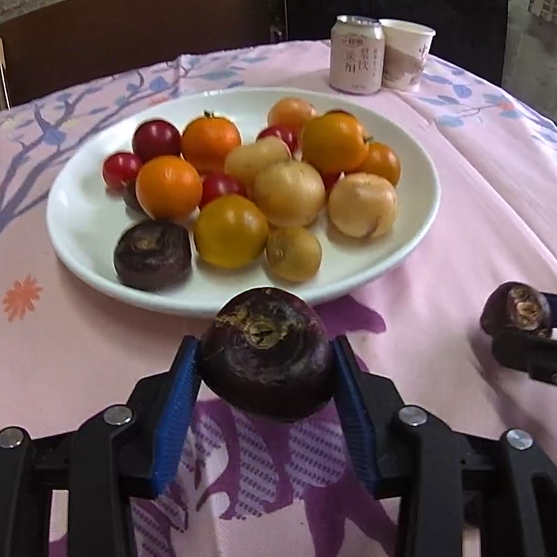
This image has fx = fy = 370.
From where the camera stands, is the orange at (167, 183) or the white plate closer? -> the orange
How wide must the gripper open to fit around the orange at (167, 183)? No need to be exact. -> 37 mm
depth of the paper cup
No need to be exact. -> 358 mm
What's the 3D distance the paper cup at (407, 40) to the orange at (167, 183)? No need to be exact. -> 352 mm
